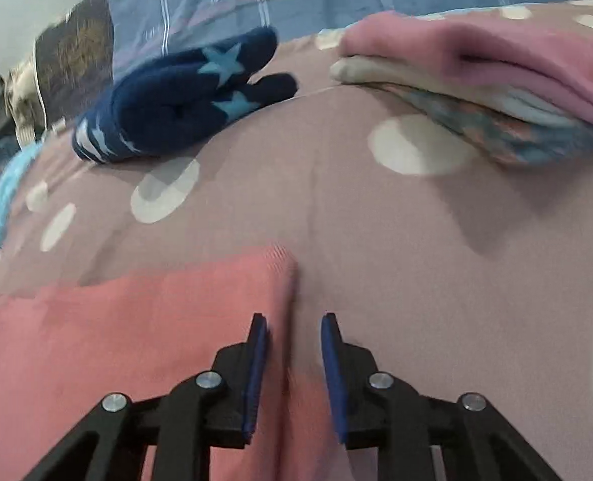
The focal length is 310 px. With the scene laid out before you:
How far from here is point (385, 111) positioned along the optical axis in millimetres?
213

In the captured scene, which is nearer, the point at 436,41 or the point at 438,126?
the point at 436,41

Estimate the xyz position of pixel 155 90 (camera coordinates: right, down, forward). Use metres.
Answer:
(-0.122, -0.130, 0.227)

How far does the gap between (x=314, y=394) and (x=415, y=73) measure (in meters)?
0.195

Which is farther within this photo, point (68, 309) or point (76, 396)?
point (68, 309)

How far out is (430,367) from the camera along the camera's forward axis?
0.356ft

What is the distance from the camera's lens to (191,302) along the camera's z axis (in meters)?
0.161

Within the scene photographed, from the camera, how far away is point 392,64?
7.78 inches

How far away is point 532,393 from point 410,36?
0.538 ft

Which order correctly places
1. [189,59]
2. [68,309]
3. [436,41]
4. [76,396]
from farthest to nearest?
[189,59] → [68,309] → [76,396] → [436,41]

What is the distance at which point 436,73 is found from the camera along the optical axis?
110mm

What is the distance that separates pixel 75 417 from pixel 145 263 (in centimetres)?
12.1

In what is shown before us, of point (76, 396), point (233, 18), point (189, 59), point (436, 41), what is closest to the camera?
point (436, 41)

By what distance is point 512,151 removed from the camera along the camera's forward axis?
0.417ft

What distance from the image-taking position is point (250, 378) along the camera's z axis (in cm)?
8.5

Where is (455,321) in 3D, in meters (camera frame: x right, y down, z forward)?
(0.066, 0.034, 0.115)

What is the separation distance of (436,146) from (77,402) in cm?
27.7

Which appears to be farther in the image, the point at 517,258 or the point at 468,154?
the point at 468,154

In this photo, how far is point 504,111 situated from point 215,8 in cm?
83.5

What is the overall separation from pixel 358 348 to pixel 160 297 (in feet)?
0.413

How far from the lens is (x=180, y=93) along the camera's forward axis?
0.796ft

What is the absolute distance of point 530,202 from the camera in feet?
0.417

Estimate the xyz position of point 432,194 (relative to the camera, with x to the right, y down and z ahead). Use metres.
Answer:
(0.072, -0.025, 0.154)
